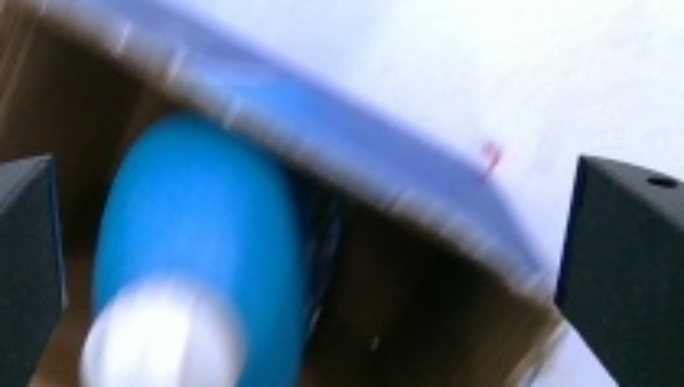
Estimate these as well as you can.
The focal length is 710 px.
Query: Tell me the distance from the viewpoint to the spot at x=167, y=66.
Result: The depth is 15.9 cm.
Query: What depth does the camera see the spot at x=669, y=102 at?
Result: Its depth is about 31.5 cm.
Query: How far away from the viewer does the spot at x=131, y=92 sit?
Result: 31.3 cm.
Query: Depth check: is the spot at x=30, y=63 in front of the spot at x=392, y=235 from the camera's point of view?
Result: yep
